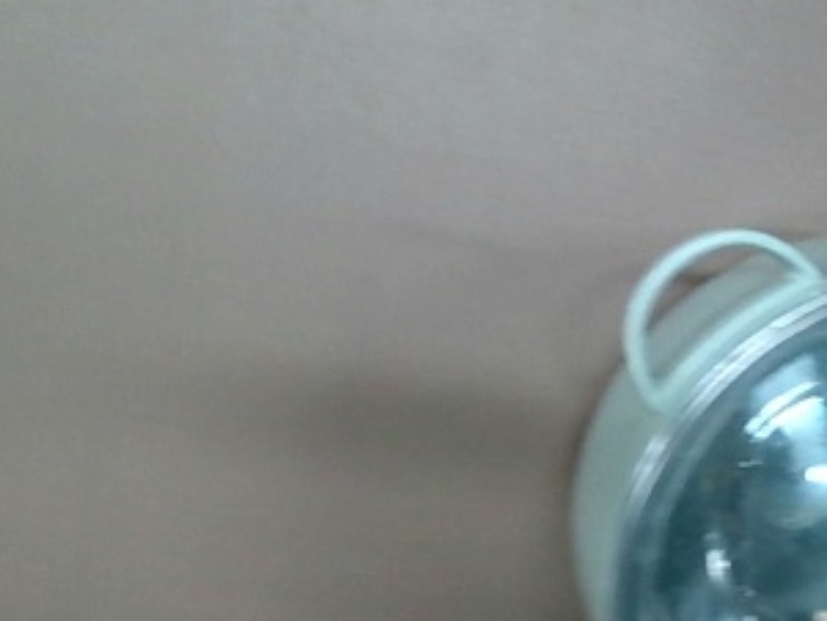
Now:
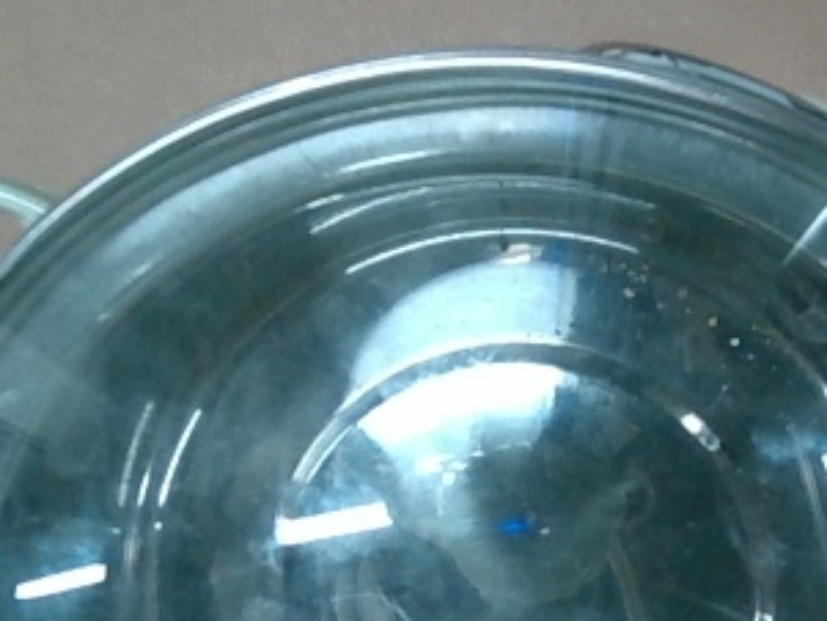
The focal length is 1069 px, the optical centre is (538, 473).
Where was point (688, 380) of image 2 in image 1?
out of view
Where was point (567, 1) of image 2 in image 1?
out of view
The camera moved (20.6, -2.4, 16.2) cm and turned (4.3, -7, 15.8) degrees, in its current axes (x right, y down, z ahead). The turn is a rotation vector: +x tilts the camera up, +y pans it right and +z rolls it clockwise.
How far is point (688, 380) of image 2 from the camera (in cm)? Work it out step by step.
Same point in image 1: out of view, so can't triangulate
Depth by eye ≈ 21.7 cm
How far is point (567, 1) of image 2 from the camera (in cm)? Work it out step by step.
Same point in image 1: out of view, so can't triangulate
Depth by eye ≈ 29.4 cm
